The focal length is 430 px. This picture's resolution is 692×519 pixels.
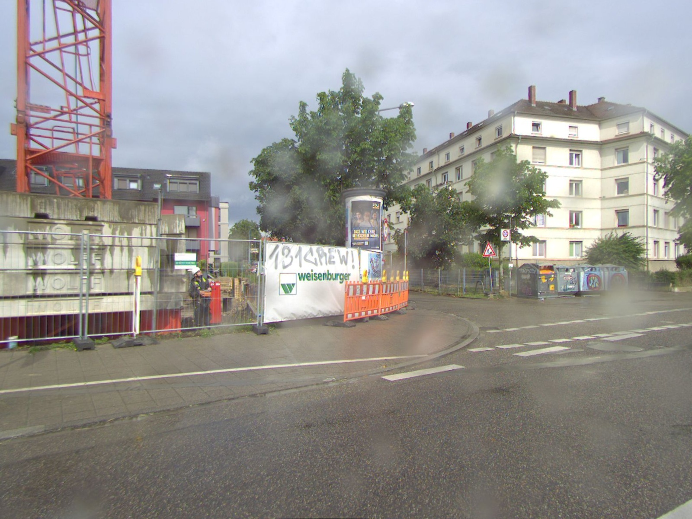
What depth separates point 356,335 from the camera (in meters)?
11.2

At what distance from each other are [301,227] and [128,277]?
704 inches

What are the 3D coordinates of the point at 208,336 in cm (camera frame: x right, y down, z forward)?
(-282, 151, 864)

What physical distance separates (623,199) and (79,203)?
4834 centimetres

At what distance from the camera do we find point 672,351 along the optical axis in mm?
7616

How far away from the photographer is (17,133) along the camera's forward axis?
385 inches

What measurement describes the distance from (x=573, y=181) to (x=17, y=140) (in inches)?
2014

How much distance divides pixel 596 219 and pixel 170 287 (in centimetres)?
4683

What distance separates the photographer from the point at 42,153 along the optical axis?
10.8 m

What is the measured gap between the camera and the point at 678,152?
94.1 ft

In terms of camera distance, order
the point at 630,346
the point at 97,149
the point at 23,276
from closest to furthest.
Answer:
the point at 630,346, the point at 23,276, the point at 97,149

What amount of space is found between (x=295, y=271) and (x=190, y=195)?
149 feet

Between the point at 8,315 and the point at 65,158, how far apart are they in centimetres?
413

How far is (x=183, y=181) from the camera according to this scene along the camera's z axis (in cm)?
5230

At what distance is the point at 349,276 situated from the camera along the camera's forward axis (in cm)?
1168

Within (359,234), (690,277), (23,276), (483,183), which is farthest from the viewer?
(690,277)

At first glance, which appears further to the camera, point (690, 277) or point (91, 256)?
point (690, 277)

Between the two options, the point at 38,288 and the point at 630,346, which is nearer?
the point at 630,346

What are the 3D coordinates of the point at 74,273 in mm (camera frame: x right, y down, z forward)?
(-5931, 300, 9047)

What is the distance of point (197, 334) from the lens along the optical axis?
28.8 feet

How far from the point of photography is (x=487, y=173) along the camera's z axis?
25.3 meters

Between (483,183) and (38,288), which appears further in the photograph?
(483,183)

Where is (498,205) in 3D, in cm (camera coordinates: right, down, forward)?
(830, -284, 2356)
